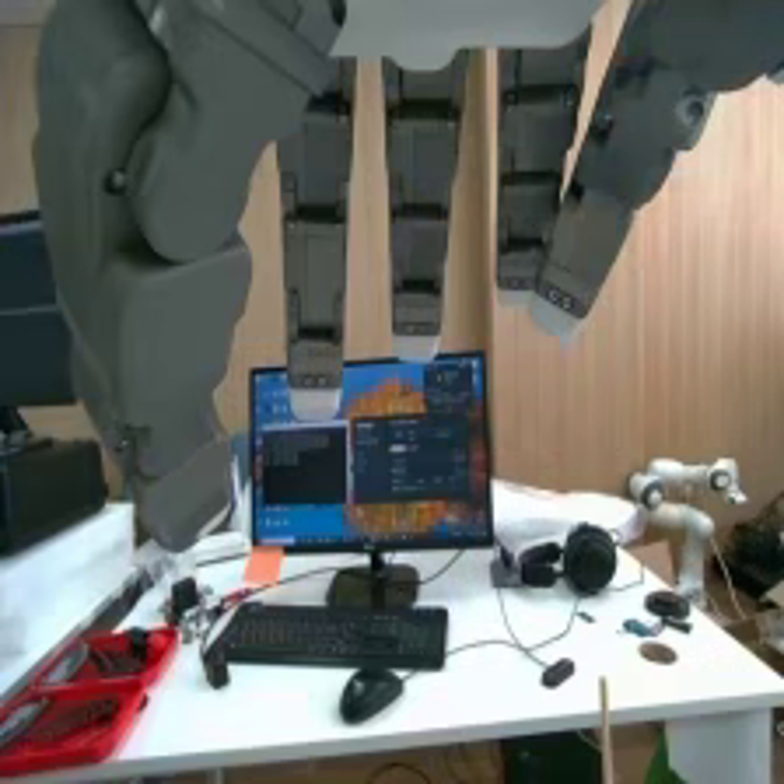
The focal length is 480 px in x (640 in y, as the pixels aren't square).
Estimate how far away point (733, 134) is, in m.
2.72
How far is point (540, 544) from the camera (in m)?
1.15
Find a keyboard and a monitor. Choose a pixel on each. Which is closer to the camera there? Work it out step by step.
Keyboard: pixel (334, 635), depth ≈ 90.7 cm
Monitor: pixel (372, 456), depth ≈ 107.9 cm
Comparison: 90.7 < 107.9
Closer: keyboard
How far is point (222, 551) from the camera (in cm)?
135.3
